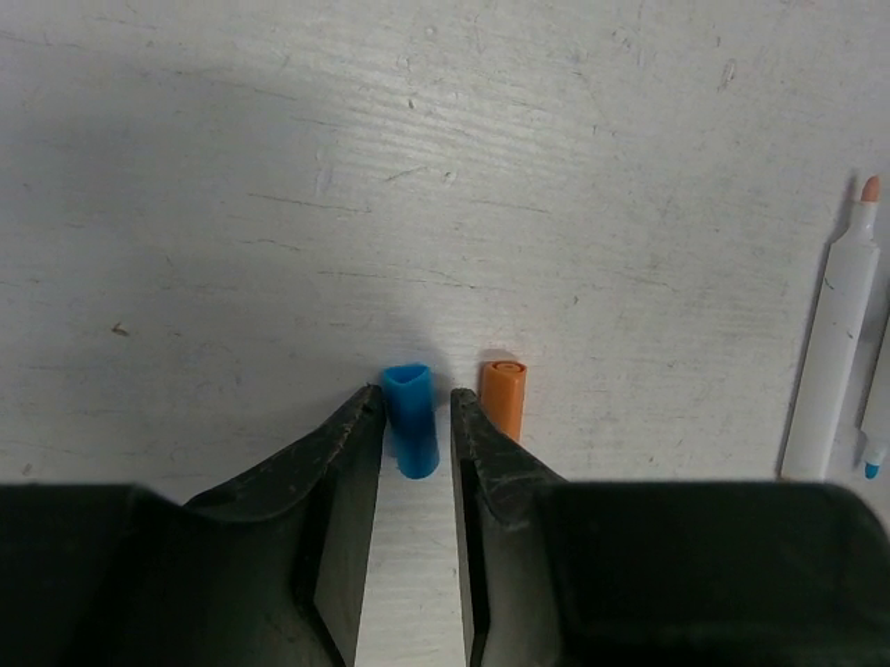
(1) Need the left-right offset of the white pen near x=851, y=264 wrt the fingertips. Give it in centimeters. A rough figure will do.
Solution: 14 cm to the right.
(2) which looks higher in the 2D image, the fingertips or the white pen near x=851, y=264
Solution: The white pen near x=851, y=264.
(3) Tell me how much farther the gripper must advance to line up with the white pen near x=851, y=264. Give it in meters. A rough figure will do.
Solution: Roughly 0.05 m.
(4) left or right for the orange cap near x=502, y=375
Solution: Right.
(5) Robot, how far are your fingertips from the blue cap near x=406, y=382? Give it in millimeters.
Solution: Roughly 9 mm.
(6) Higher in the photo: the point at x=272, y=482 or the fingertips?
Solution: The fingertips.
